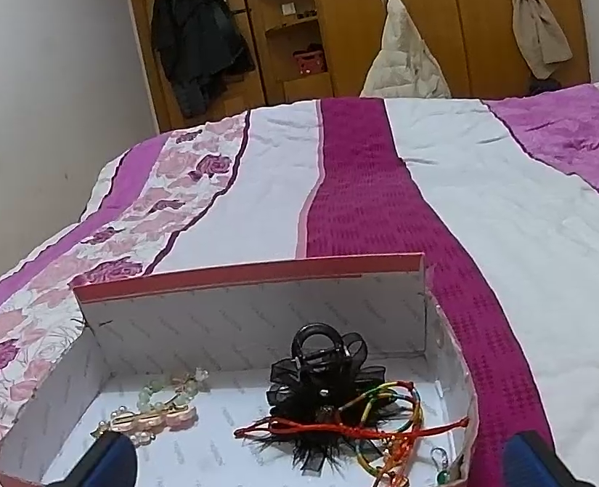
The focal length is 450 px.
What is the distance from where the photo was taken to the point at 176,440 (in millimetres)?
266

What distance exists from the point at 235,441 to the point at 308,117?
105.3 centimetres

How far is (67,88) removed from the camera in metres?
2.272

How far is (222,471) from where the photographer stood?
0.772ft

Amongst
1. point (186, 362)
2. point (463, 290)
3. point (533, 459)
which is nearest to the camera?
point (533, 459)

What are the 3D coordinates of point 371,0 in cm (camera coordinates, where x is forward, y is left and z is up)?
(226.7, -39.0, 140.9)

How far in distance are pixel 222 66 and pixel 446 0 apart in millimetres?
1522

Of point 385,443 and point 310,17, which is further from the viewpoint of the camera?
point 310,17

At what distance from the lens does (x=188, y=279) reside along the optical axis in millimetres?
311

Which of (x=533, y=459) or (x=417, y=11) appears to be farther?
(x=417, y=11)

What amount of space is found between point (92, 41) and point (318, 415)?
3.023m

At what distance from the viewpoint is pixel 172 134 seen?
51.85 inches

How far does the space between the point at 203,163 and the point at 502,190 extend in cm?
74.6

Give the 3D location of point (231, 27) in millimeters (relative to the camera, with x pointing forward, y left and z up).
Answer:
(2830, 477, 1519)

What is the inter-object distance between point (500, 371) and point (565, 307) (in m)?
0.102

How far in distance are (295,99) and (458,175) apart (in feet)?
7.047

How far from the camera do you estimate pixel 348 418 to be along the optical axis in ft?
0.815

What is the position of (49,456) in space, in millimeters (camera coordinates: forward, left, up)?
(256, 183, -145)

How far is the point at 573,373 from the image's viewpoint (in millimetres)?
244

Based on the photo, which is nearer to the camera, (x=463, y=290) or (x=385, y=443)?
(x=385, y=443)

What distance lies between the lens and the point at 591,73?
2.160m

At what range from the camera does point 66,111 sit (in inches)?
89.08

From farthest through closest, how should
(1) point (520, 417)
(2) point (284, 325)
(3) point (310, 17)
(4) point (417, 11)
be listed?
(3) point (310, 17)
(4) point (417, 11)
(2) point (284, 325)
(1) point (520, 417)
